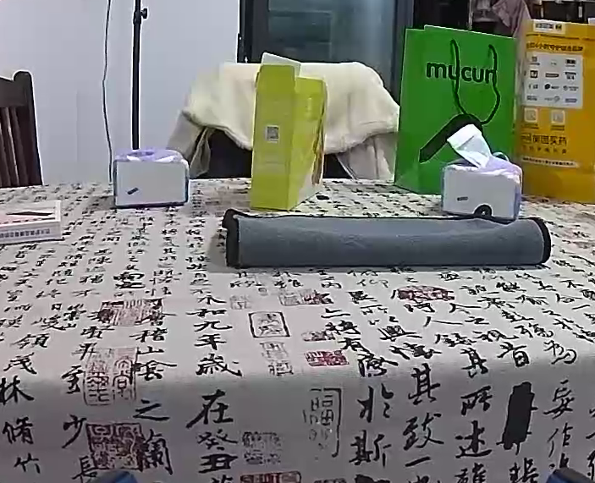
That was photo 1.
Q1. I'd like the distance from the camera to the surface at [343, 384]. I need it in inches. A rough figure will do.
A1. ~13 inches

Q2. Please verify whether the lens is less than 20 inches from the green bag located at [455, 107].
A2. no

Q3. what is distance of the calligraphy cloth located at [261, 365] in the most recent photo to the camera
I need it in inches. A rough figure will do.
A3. ~13 inches

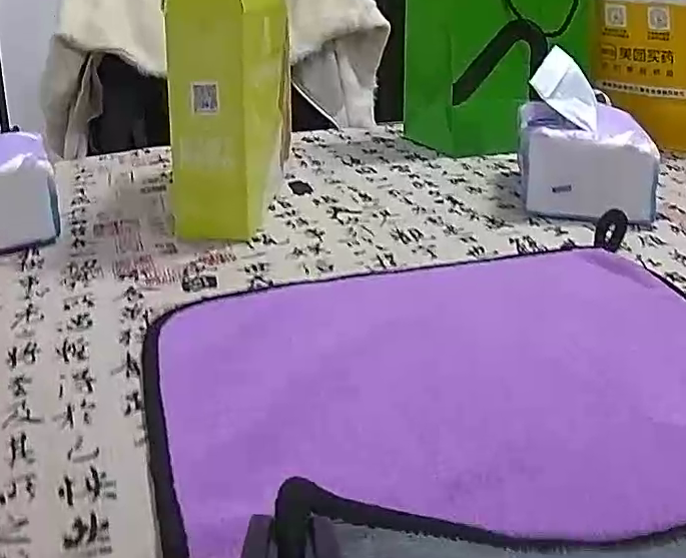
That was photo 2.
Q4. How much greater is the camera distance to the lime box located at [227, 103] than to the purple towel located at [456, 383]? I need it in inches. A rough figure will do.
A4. ~6 inches

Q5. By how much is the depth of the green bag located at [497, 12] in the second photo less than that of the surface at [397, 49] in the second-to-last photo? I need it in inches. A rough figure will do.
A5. 72 inches

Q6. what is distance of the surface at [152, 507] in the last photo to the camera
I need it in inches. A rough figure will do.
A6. ~10 inches

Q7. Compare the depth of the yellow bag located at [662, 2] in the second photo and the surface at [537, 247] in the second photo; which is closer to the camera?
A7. the surface at [537, 247] in the second photo

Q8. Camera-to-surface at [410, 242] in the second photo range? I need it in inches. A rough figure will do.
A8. ~19 inches

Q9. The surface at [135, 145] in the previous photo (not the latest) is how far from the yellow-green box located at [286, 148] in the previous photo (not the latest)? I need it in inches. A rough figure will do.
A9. ~57 inches

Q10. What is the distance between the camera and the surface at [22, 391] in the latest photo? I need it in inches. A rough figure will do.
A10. ~13 inches

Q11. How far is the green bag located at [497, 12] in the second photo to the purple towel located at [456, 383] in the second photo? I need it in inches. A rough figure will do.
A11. ~19 inches

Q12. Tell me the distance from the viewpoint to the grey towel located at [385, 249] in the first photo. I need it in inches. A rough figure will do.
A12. ~21 inches

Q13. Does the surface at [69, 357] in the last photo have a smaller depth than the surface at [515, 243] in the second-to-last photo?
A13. yes

